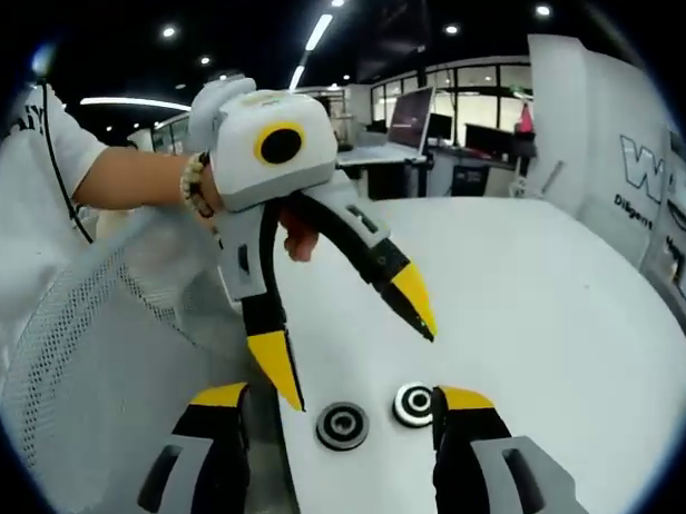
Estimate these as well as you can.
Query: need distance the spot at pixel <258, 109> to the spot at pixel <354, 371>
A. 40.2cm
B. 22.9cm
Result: B.
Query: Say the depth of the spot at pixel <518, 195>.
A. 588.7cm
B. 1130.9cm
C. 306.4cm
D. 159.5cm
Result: D.
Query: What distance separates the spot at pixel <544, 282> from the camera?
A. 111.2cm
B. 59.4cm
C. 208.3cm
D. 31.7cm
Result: D.
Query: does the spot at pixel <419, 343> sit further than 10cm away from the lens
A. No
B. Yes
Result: B.
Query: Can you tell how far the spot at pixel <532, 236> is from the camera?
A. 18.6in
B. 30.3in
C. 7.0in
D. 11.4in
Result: A.
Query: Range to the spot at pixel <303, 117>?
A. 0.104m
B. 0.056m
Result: A.
